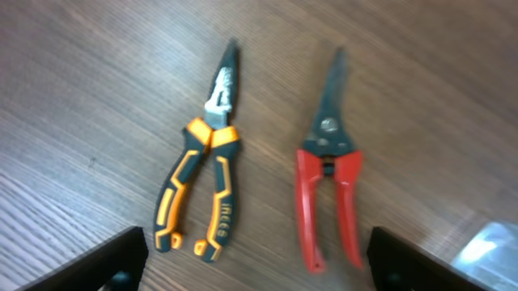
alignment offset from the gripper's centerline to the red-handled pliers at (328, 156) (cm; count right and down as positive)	(5.3, 2.4)
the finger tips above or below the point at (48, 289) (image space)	above
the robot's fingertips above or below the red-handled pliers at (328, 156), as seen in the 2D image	below
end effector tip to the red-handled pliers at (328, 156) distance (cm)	12.3
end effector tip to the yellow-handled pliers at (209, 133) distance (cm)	10.7
